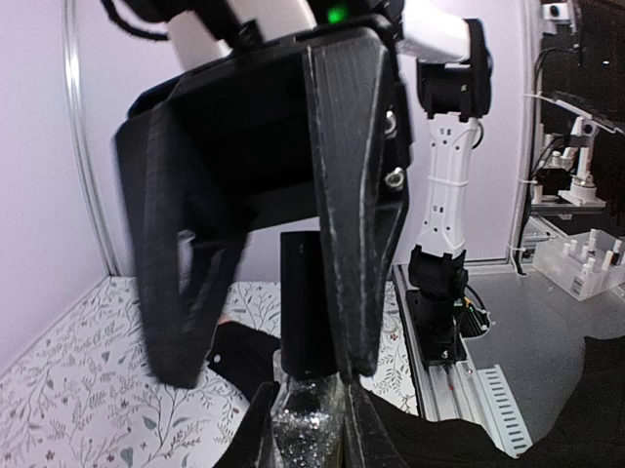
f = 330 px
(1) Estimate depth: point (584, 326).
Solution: The depth is 44.0 cm.
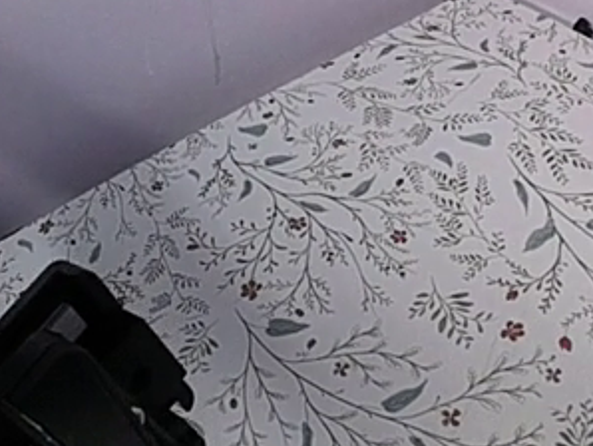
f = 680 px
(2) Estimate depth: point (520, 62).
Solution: The depth is 67.0 cm.
